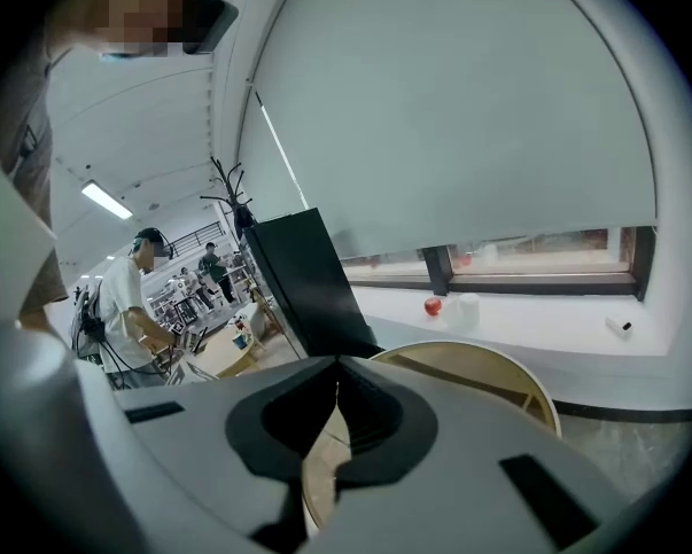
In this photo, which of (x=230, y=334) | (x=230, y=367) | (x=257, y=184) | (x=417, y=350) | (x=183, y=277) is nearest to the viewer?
(x=417, y=350)

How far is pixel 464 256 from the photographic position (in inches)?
31.18

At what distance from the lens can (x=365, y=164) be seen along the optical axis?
75.0 cm

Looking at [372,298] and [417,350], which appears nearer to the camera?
[417,350]

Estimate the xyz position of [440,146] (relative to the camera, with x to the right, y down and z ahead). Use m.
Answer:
(0.334, -0.460, 0.484)

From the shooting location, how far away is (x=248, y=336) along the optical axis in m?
1.144

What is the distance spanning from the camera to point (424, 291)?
96.0cm

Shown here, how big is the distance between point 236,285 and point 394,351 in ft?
13.380

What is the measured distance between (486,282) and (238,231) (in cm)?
143.5

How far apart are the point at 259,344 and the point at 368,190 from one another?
2.006 metres

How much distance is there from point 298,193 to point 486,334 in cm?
146.6

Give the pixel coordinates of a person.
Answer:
[131,309]

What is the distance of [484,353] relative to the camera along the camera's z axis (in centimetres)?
41.0

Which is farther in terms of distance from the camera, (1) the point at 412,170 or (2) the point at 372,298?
(2) the point at 372,298

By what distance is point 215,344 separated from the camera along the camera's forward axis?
4.144ft

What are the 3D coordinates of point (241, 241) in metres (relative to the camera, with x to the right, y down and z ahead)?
(-0.528, -0.180, 0.790)

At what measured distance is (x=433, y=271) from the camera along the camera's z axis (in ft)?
2.680

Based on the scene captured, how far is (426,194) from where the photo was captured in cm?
61.9
